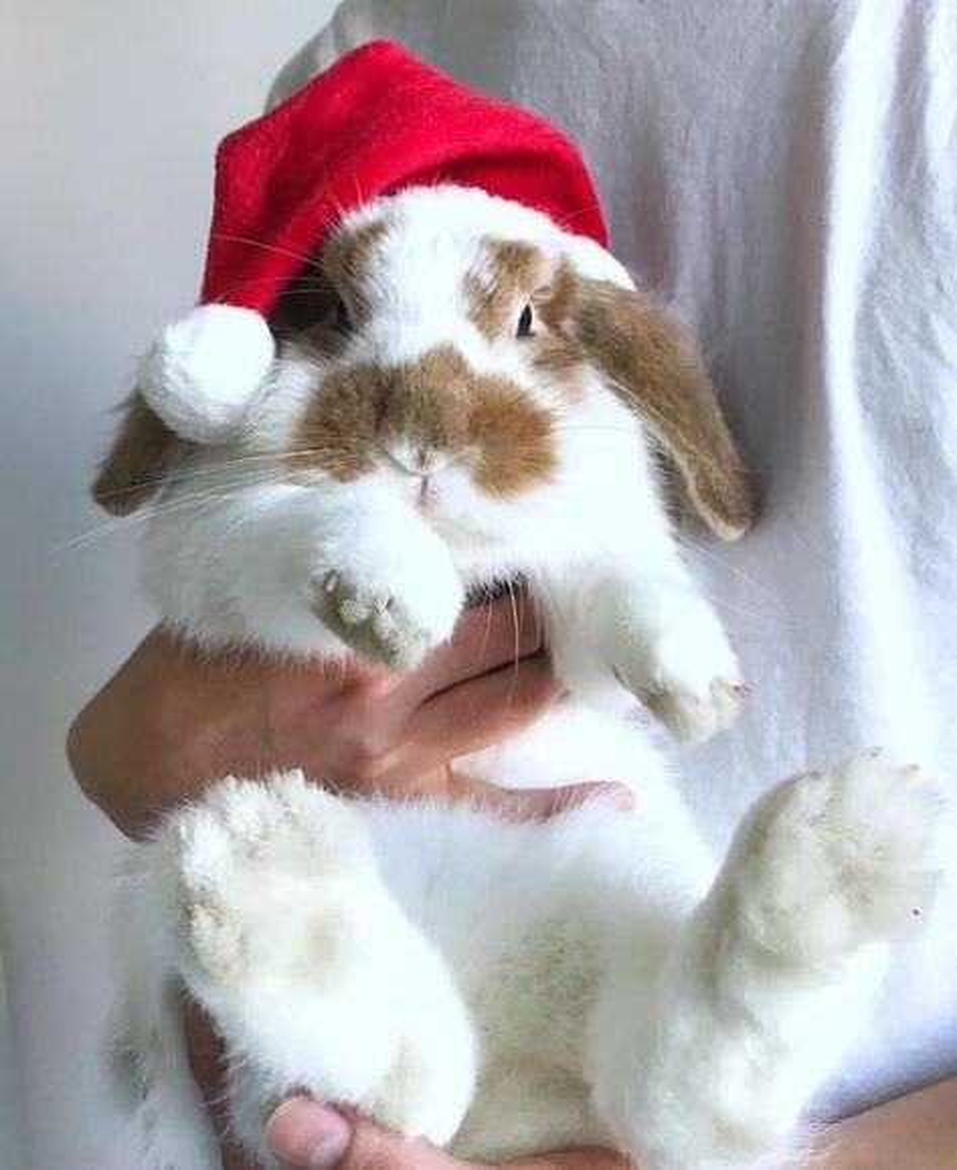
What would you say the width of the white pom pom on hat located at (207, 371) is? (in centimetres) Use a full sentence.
The true width of the white pom pom on hat located at (207, 371) is 3.6 centimeters.
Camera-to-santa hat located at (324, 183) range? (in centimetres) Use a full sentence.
Measured from the camera, the santa hat located at (324, 183) is 56.0 centimeters away.
